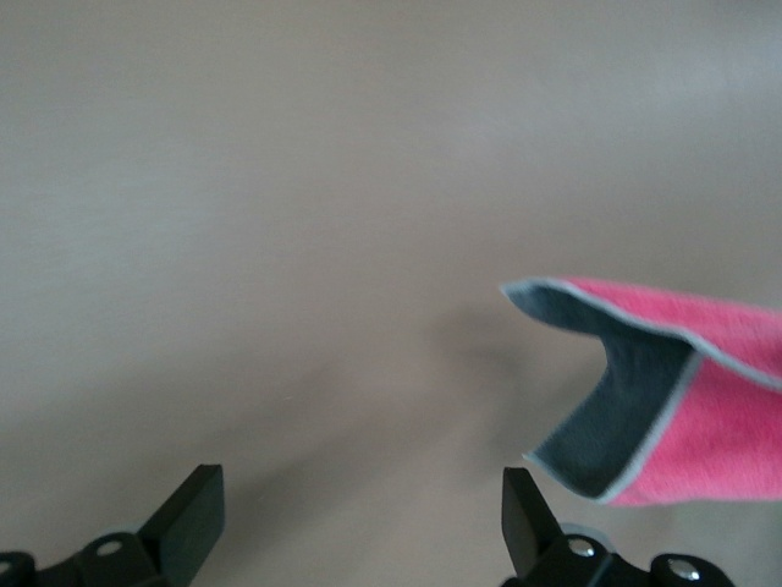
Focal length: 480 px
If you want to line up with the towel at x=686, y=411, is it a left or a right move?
My answer: right.

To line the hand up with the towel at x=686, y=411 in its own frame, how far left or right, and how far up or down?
You'd move 20.2 cm right and 2.4 cm down.

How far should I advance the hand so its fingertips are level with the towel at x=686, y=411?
The towel at x=686, y=411: 14.3 cm.

